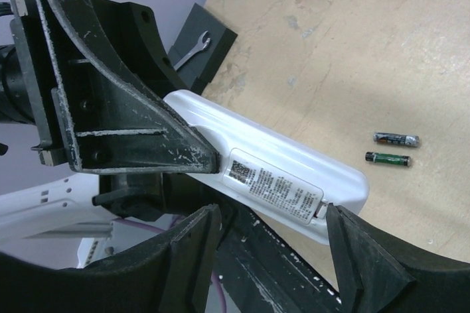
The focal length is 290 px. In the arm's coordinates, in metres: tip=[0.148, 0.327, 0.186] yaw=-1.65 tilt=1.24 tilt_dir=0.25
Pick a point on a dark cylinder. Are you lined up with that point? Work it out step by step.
Dark cylinder: at (10, 105)
Spot straight below the gripper: (290, 211)
Error right in the image ≈ -0.133 m
Error up in the image ≈ 0.067 m
Image right, in the arm's axes = (cos(yaw), sin(yaw)) = (cos(-1.65), sin(-1.65)) = (-0.079, -0.997)
Image up, in the arm's axes = (-sin(yaw), cos(yaw)) = (0.997, -0.079)
Move = error right × image right + error up × image up = -0.133 × (-0.079, -0.997) + 0.067 × (0.997, -0.079) = (0.077, 0.127) m
New position = tip + move = (0.148, 0.327) + (0.077, 0.127) = (0.225, 0.454) m
Distance to move = √(0.077² + 0.127²) = 0.149 m
Lined up (within 0.02 m)? 0.149 ≥ 0.02, so no
